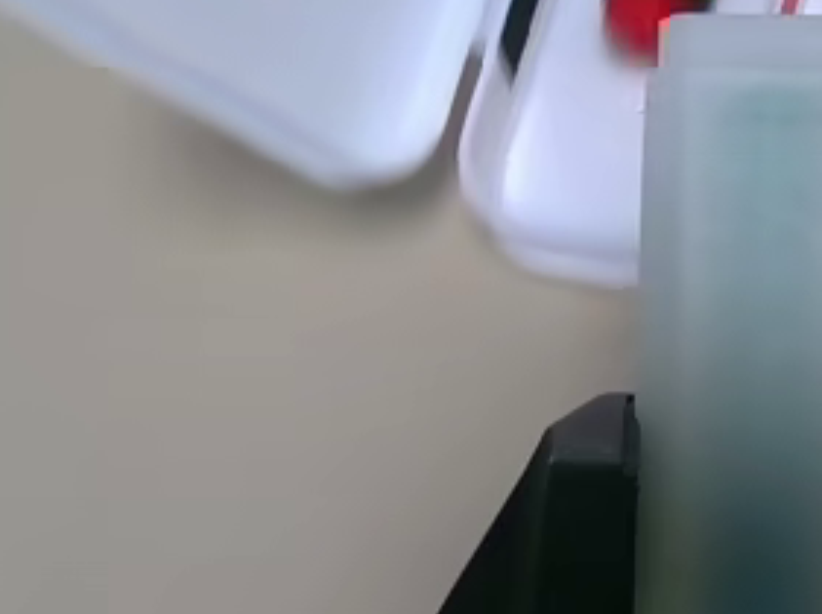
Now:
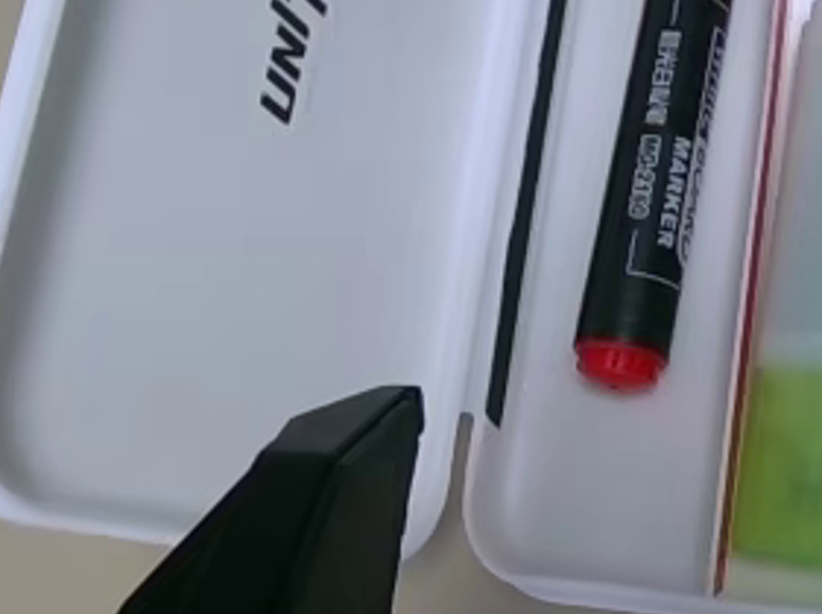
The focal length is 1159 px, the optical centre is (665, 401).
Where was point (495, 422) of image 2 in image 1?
[511, 67]
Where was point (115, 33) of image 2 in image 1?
out of view
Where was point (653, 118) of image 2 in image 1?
out of view
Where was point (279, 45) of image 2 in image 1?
out of view
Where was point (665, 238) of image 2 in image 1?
out of view
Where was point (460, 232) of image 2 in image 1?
out of view
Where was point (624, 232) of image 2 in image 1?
out of view
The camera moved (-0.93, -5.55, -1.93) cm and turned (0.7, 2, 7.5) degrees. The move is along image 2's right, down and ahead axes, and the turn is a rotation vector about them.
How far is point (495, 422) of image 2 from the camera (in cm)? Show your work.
Match in image 1: (511, 67)
Lens distortion: small
With the camera's turn undone = (511, 67) rotated by (-0.7, -2, -7.5) degrees = (429, 106)
Parallax in y = 106 - 422 = -316 px
Pixels from centre = 106 - 401 = -295 px
Depth = (focal length · move down - pixels from centre · move ahead) / parallax = (1159 · (-5.55) - (-295) · (-1.93)) / (-316) = (-6432.45 - 569.35) / (-316) = -7001.8 / (-316) = 22.2 cm
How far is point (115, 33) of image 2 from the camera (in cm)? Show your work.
Match in image 1: out of view, so can't triangulate
Depth ≈ 17.5 cm
